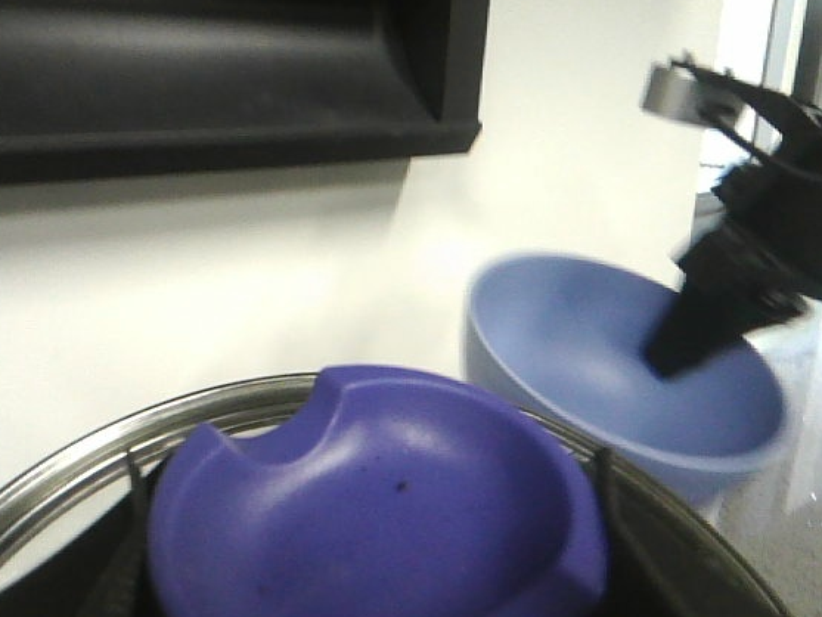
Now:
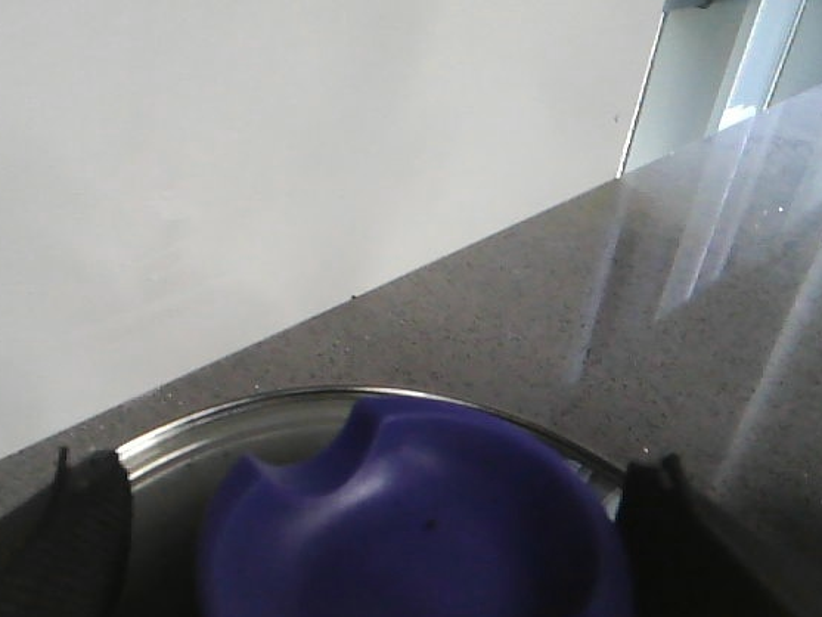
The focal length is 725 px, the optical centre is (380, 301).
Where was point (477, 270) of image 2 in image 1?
hidden
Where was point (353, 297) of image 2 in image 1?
hidden
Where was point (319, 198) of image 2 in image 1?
hidden
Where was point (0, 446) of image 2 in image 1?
hidden
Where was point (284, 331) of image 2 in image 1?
hidden
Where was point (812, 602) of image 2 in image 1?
on the gripper
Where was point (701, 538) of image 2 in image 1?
on the gripper
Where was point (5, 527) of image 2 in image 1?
on the gripper
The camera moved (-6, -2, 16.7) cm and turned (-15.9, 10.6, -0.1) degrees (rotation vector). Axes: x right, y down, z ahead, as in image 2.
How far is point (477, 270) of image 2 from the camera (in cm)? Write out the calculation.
Same point in image 1: hidden, so can't triangulate
Depth ≈ 55.0 cm
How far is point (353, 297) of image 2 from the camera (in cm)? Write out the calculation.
Same point in image 1: hidden, so can't triangulate
Depth ≈ 50.7 cm
